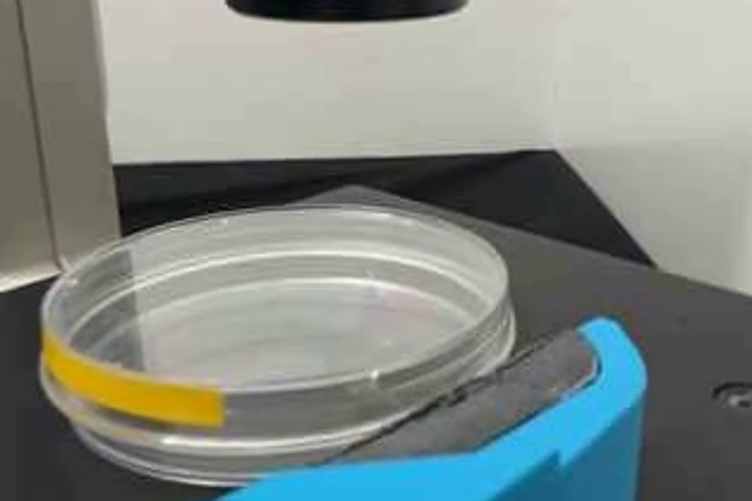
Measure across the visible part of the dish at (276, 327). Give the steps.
True size ~ 8.7 cm
Opposite edges: (41, 381), (510, 299)
Size in pixels = sqrt((510 - 41)**2 + (381 - 299)**2) = 476 px
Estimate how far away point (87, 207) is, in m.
0.311
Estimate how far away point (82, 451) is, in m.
0.189
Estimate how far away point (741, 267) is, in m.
0.627
